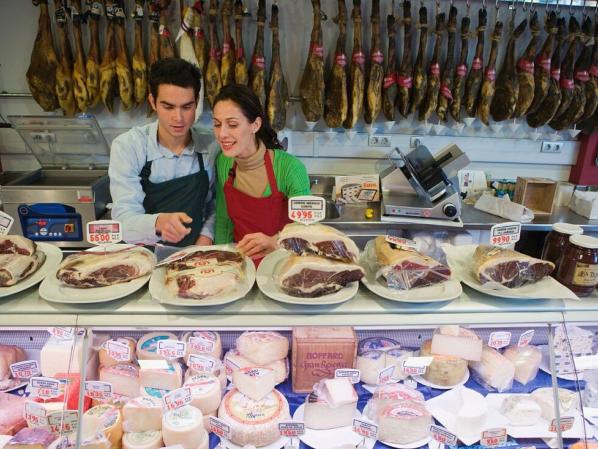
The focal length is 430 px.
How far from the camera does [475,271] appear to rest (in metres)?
1.58

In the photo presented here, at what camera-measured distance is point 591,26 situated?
4056mm

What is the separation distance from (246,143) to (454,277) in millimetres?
1386

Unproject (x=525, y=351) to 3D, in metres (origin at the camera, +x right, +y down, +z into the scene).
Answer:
(0.98, 0.55, 1.85)

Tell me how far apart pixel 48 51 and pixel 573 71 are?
4.93 meters

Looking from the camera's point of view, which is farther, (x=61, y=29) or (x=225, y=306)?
(x=61, y=29)

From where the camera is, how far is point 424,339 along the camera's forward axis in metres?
1.87

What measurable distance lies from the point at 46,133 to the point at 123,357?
2835 mm

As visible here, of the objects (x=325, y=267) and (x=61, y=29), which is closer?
(x=325, y=267)

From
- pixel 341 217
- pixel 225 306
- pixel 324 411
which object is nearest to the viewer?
pixel 225 306

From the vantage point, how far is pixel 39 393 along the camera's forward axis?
169cm

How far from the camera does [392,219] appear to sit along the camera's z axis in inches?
150

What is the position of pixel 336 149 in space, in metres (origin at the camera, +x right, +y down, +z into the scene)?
(0.40, -0.79, 4.55)

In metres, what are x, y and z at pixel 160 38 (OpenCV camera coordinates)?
(-1.26, -1.70, 3.97)

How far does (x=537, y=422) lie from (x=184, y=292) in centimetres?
153

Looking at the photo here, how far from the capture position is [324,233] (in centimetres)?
153

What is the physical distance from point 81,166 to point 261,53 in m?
1.97

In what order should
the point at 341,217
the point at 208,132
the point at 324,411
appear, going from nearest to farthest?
the point at 324,411
the point at 208,132
the point at 341,217

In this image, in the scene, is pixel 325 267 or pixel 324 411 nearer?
pixel 325 267

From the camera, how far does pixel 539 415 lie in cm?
179

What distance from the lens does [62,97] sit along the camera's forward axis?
398 centimetres

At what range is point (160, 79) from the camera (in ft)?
7.77

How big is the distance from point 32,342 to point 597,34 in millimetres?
5140
